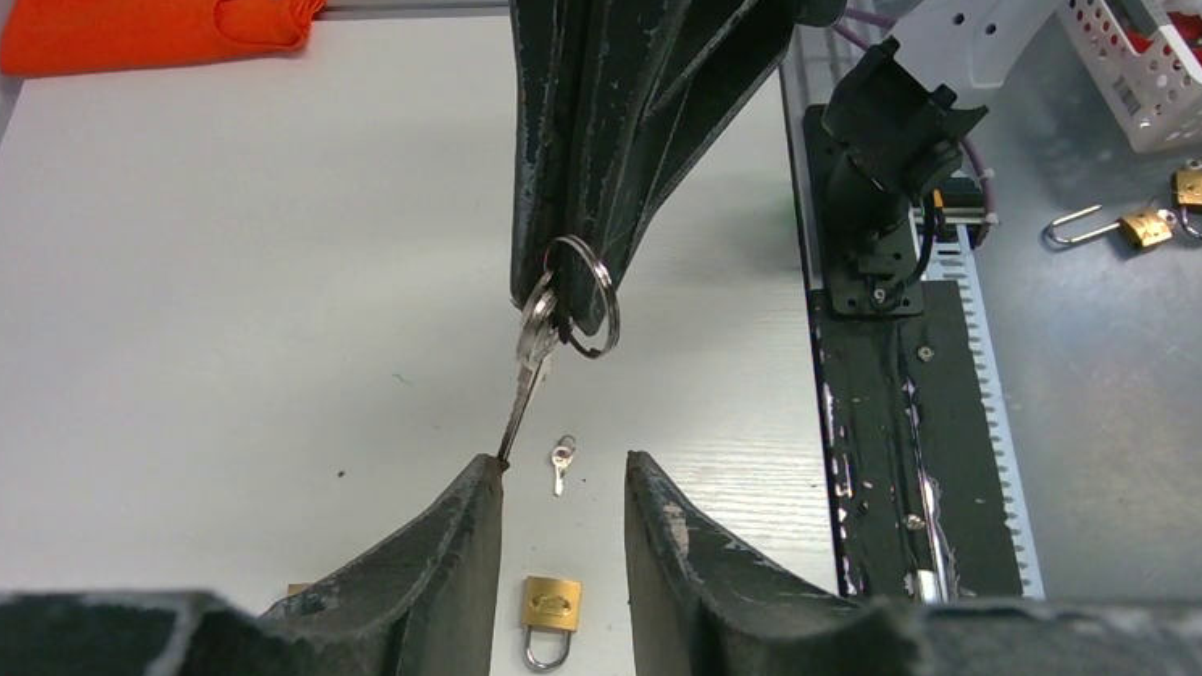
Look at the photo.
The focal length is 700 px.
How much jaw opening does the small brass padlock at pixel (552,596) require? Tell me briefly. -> About 1.4 inches across.
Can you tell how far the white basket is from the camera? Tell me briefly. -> I'd say 20.4 inches.
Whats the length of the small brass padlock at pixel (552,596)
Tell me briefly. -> I'd put the small brass padlock at pixel (552,596) at 2.3 inches.
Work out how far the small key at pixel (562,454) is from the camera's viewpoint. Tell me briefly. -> 19.7 inches.
